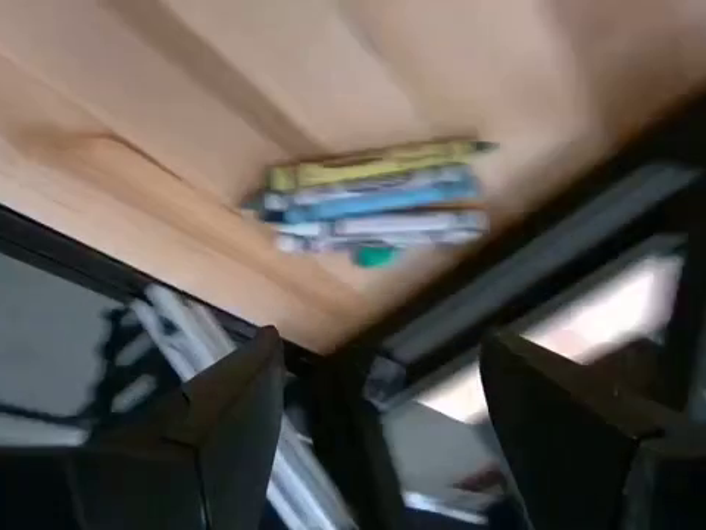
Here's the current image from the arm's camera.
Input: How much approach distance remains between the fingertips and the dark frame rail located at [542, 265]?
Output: Approx. 0.133 m.
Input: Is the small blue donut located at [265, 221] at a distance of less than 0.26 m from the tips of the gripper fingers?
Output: I can't find the small blue donut in this picture.
